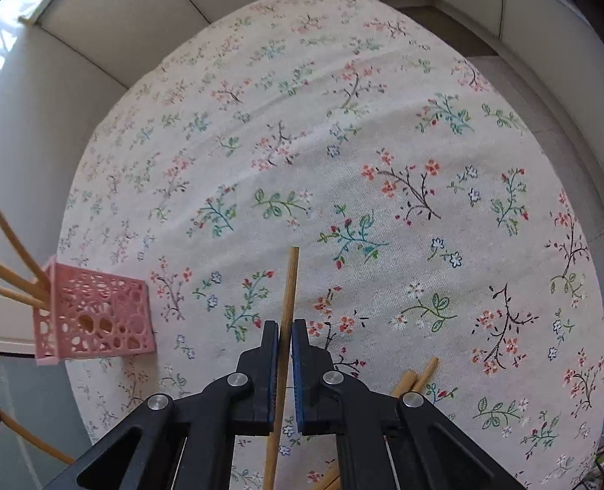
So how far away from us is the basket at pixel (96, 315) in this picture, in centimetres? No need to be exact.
~14 cm
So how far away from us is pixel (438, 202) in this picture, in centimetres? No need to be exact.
~15 cm
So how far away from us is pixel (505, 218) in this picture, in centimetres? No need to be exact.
~13 cm
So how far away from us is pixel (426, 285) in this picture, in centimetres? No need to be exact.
~14 cm
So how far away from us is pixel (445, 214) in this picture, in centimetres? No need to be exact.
~15 cm
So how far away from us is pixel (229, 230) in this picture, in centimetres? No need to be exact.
~20 cm
